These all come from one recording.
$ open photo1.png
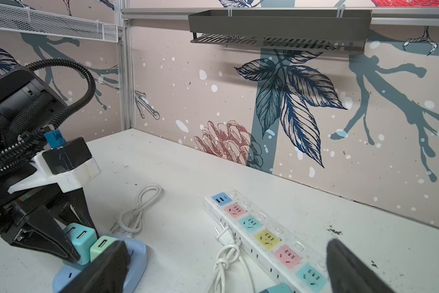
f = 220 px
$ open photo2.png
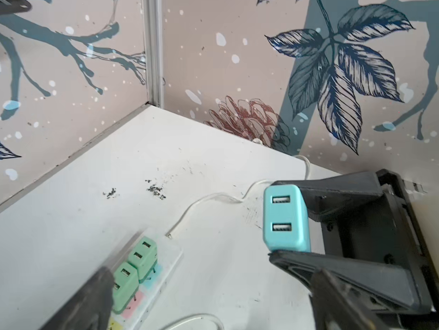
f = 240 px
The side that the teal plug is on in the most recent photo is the left.
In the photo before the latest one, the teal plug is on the left.
